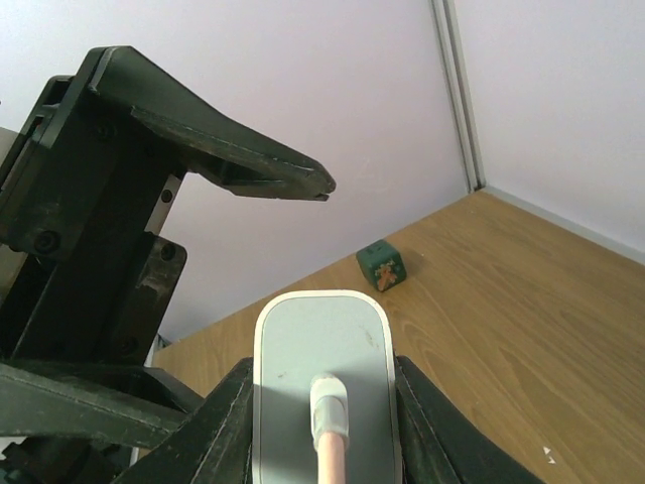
i need the depth for point <90, 93>
Answer:
12.2 centimeters
Work out how far point <313, 219> is from the camera's viewpoint.
Answer:
76.6 centimeters
Say whether point <50, 183> sits closer to the lens than point <354, 249> does. (Y/N)
Answer:
Y
